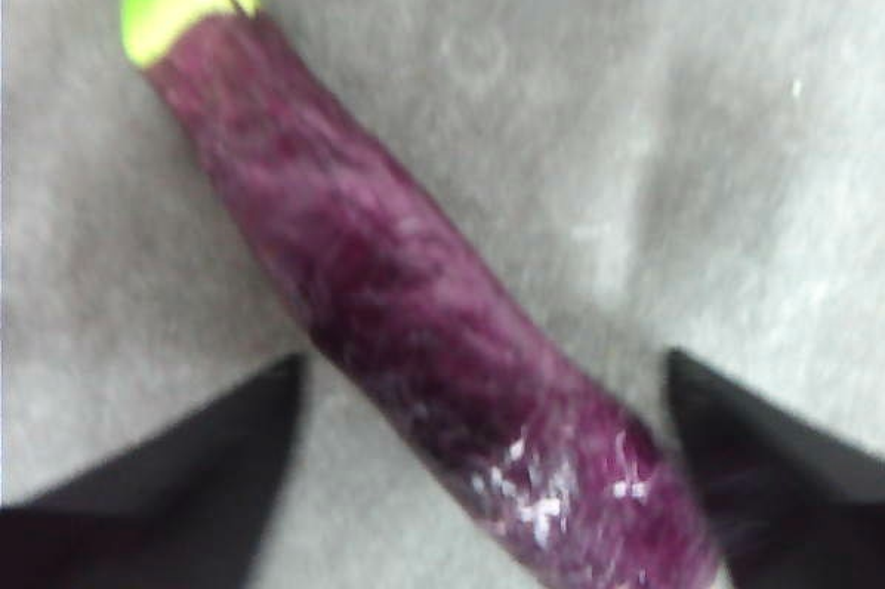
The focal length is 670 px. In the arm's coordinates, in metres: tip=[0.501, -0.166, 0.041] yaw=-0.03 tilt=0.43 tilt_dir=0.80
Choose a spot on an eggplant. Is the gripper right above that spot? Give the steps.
Eggplant: at (431, 324)
Where the gripper would land: (484, 370)
Error right in the image ≈ -0.013 m
Error up in the image ≈ 0.013 m
Image right, in the arm's axes = (cos(yaw), sin(yaw)) = (cos(-0.03), sin(-0.03)) = (1.000, -0.030)
Image up, in the arm's axes = (-sin(yaw), cos(yaw)) = (0.030, 1.000)
Move = error right × image right + error up × image up = -0.013 × (1.000, -0.030) + 0.013 × (0.030, 1.000) = (-0.013, 0.013) m
New position = tip + move = (0.501, -0.166) + (-0.013, 0.013) = (0.488, -0.153) m
Distance to move = √((-0.013)² + 0.013²) = 0.018 m
Lined up (within 0.02 m)? 0.018 < 0.02, so yes
